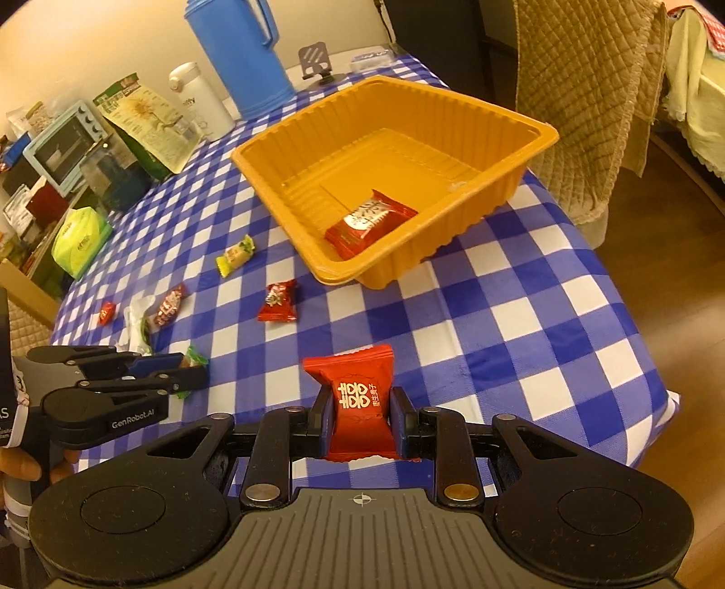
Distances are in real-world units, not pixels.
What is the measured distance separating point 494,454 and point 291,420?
57mm

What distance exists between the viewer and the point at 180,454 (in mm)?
72

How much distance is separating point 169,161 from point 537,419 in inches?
28.49

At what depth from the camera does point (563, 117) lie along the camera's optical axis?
0.627 metres

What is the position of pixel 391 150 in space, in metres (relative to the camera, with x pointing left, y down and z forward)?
(-0.034, -0.188, 0.359)

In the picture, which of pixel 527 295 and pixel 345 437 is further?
pixel 527 295

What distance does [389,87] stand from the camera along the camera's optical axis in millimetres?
344

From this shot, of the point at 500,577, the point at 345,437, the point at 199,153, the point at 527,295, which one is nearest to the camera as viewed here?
the point at 500,577

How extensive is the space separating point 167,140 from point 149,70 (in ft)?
2.896

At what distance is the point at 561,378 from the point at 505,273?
88 millimetres

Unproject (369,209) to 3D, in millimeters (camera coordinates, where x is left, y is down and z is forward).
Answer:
(-6, -83, 262)

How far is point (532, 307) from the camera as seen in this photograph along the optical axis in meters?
0.211

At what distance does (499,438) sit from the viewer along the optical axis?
0.080m

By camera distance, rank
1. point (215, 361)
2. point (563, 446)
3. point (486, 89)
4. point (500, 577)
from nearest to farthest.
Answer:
point (500, 577) < point (563, 446) < point (215, 361) < point (486, 89)

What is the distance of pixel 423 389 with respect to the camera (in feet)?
0.679

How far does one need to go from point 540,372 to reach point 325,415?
0.148m

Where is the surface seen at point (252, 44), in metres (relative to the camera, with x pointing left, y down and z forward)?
(0.210, -0.517, 0.472)

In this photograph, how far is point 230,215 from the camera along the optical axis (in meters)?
0.391

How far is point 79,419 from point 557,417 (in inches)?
10.63

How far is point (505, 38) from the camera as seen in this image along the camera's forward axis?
2.108 m

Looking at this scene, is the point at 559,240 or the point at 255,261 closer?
the point at 559,240

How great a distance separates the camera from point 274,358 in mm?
255

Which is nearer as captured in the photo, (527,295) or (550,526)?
(550,526)
